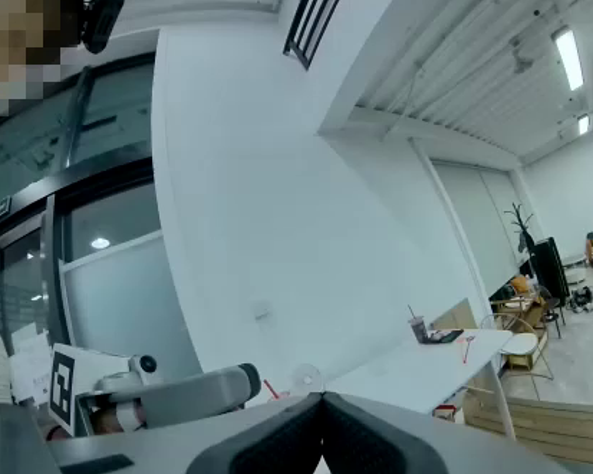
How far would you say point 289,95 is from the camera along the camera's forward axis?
1.843m

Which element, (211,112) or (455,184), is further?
(455,184)

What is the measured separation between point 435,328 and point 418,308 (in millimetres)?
206

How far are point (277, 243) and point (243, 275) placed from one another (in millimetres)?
269

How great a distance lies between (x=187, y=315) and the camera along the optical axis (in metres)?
0.972

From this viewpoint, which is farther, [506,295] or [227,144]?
[506,295]

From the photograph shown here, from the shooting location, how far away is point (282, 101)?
1780 millimetres

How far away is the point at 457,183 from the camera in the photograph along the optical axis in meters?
2.582

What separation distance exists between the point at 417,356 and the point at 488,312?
1.529 meters

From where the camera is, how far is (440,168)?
2.546 m

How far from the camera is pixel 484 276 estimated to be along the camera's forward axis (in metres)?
2.042

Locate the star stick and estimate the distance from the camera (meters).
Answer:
(467,342), 0.689 meters

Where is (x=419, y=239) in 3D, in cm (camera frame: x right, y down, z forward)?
(100.3, -1.5, 162.3)

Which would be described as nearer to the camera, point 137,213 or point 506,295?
point 137,213

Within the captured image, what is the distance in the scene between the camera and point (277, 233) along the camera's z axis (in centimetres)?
128.5

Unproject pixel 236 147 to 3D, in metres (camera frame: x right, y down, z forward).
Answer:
(-0.404, -0.607, 1.457)

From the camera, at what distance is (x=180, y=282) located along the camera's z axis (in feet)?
3.375

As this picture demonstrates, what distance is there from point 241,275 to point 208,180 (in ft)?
2.032
